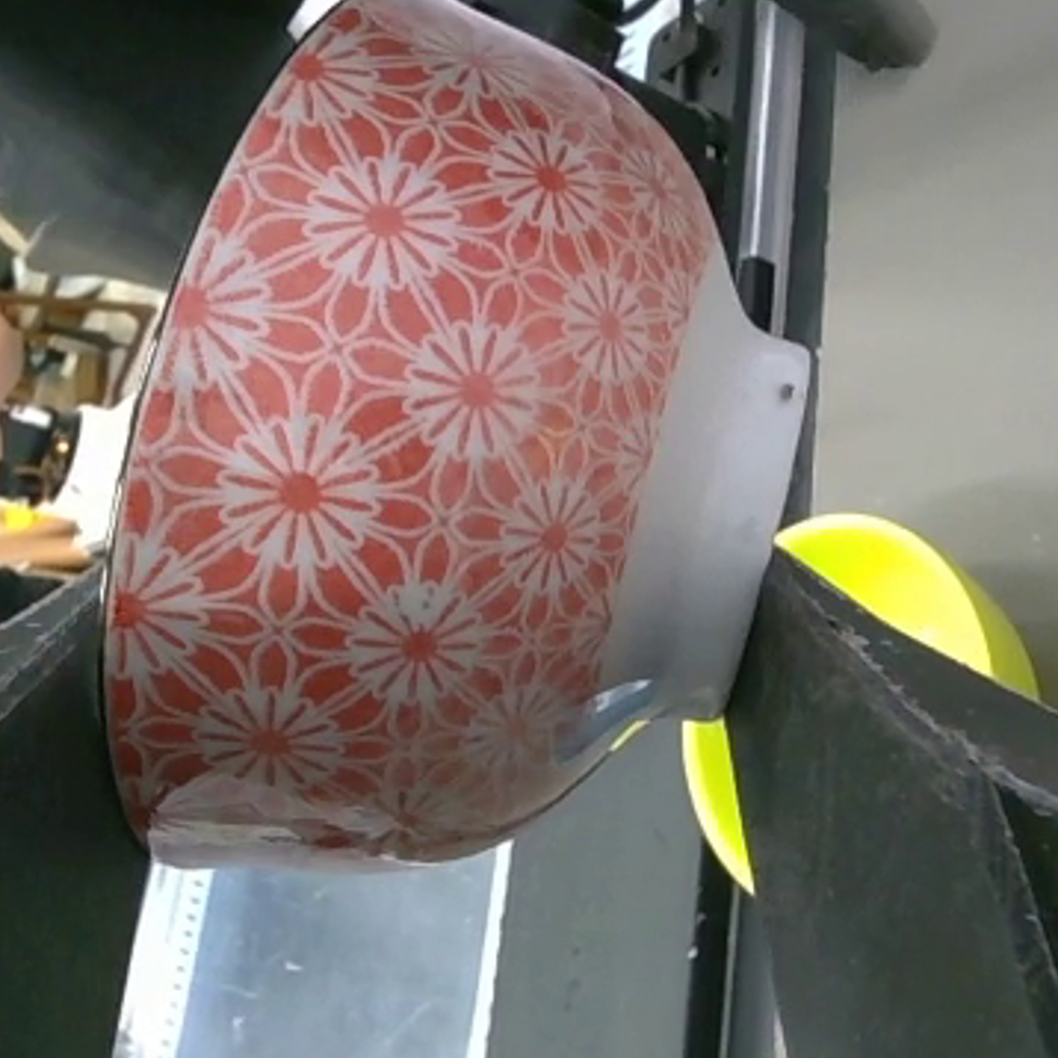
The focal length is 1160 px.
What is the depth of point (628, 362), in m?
0.113
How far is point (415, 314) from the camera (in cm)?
10.5
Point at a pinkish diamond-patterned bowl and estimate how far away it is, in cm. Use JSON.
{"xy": [465, 429], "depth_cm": 10.5}
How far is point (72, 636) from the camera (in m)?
0.104
